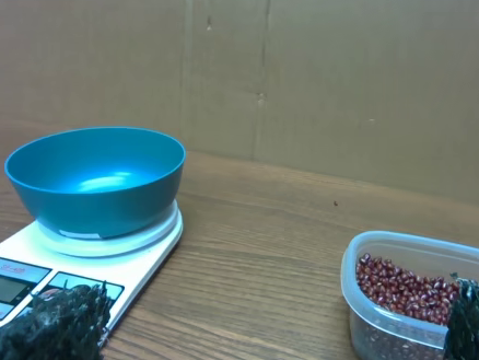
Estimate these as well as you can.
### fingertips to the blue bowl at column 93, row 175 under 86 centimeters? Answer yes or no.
yes

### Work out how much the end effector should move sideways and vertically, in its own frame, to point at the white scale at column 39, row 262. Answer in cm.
22.6 centimeters to the left, 13.9 centimeters down

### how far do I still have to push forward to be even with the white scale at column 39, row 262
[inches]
7.5 inches

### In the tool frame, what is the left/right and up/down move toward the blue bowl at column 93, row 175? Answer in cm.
22.9 centimeters to the left, 10.7 centimeters down

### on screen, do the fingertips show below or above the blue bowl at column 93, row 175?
below

